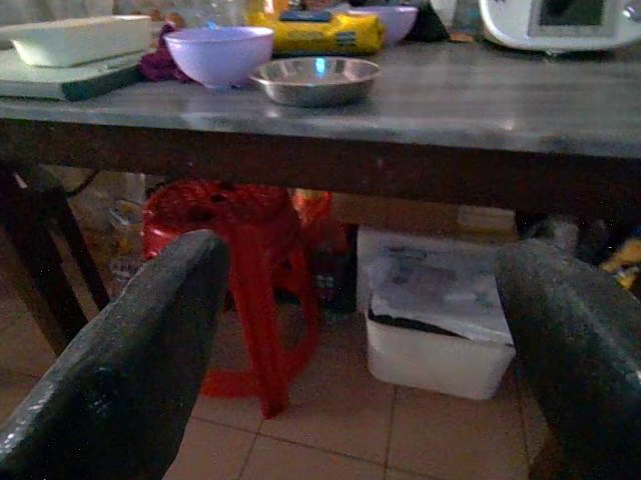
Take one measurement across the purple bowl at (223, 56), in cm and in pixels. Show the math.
Actual size: about 12.5 cm
Opposite edges: (173, 59), (270, 55)
Size in pixels = sqrt((270 - 173)^2 + (59 - 55)^2) = 97 px
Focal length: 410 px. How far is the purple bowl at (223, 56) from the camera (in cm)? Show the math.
Depth = focal length * actual size / size in pixels = 410 * 12.5 / 97 = 52.8 cm
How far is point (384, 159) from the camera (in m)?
0.44
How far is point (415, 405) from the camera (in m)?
0.93
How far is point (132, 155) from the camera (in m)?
0.54
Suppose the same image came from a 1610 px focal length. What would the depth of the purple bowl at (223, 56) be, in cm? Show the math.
Depth = focal length * actual size / size in pixels = 1610 * 12.5 / 97 = 207.5 cm
